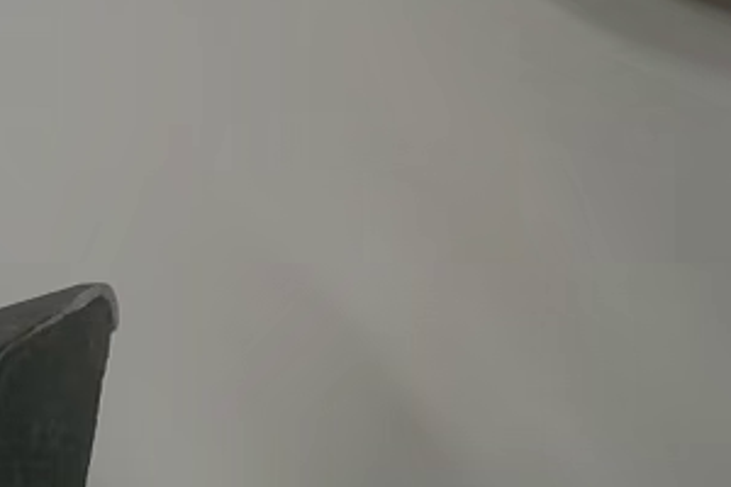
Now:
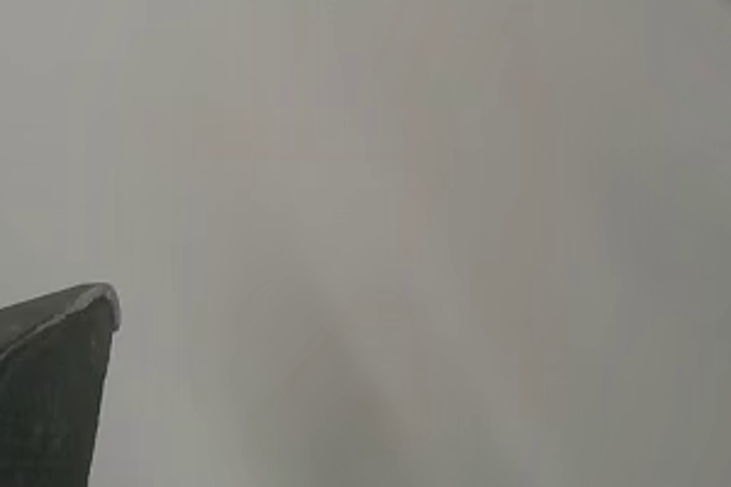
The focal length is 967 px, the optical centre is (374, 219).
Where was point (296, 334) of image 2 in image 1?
[258, 462]
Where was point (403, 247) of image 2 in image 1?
[351, 351]
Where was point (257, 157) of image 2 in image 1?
[194, 289]
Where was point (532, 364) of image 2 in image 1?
[501, 446]
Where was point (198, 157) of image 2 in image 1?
[137, 301]
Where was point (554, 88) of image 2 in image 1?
[475, 164]
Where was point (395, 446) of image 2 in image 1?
out of view
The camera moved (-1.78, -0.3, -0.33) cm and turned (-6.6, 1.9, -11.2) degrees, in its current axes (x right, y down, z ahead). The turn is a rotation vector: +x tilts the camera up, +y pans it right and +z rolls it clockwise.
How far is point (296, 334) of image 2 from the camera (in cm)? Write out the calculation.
Same point in image 1: (258, 462)
Lens distortion: small
Corrected for the turn = (258, 462) rotated by (6.6, -1.9, 11.2) degrees = (195, 318)
Shift in x = 195 - 296 = -101 px
Pixels from centre = 195 - 374 = -179 px
Depth = (focal length × move right - pixels from centre × move ahead) / shift = (967 × (-1.78) - (-179) × (-0.33)) / (-101) = (-1721.26 - 59.07) / (-101) = -1780.33 / (-101) = 17.6 cm
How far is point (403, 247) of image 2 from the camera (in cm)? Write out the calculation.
Same point in image 1: (351, 351)
Lens distortion: small
Corrected for the turn = (351, 351) rotated by (6.6, -1.9, 11.2) degrees = (305, 230)
Shift in x = 305 - 403 = -98 px
Pixels from centre = 305 - 374 = -69 px
Depth = (focal length × move right - pixels from centre × move ahead) / shift = (967 × (-1.78) - (-69) × (-0.33)) / (-98) = (-1721.26 - 22.77) / (-98) = -1744.03 / (-98) = 17.8 cm
